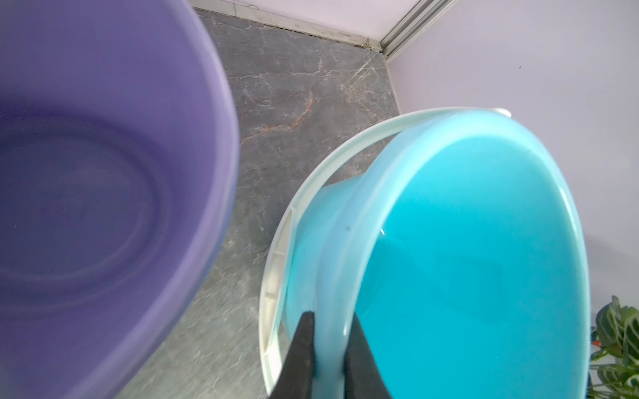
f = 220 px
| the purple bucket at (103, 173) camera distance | 21 cm |
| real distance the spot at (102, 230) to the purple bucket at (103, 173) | 5 cm |
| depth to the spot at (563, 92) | 33 cm |
